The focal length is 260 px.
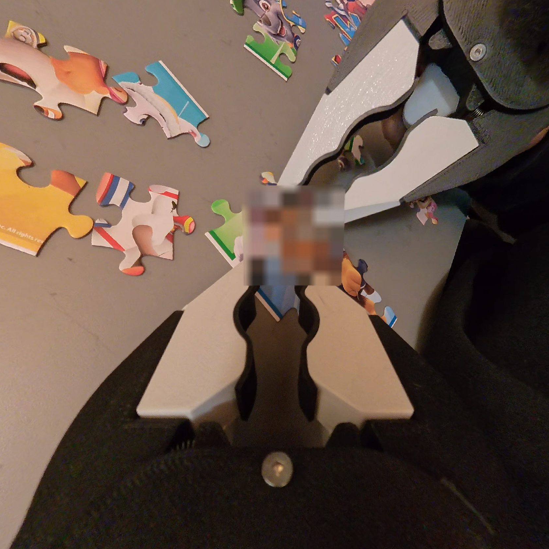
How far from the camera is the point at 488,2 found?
11.0cm

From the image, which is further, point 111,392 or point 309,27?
point 309,27

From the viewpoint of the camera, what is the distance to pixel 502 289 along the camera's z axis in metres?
0.196

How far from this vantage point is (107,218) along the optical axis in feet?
0.416

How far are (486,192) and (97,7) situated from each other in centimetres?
31.8

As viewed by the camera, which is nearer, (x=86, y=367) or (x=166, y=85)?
(x=86, y=367)

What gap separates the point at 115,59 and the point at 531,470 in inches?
11.85

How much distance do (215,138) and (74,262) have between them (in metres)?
0.105

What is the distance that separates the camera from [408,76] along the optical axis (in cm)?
12.4

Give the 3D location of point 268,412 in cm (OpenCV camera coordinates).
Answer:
(-0.3, 7.4, 13.6)

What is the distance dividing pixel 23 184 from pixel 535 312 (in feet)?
0.929

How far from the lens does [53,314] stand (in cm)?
10.8

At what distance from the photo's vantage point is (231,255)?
15.0cm

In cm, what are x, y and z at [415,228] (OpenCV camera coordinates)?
(13.1, -4.1, 24.3)

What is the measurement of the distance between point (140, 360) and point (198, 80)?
0.174 m

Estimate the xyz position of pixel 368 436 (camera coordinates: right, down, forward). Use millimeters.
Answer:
(23, 39, 60)

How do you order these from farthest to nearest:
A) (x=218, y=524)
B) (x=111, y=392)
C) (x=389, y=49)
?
1. (x=389, y=49)
2. (x=111, y=392)
3. (x=218, y=524)

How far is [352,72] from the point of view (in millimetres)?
129

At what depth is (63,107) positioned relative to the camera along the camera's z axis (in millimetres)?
132

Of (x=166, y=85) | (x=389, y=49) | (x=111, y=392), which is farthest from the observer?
(x=166, y=85)

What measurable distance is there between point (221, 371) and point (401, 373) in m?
0.050

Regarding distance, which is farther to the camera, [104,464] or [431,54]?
[431,54]

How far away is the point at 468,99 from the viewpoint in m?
0.122
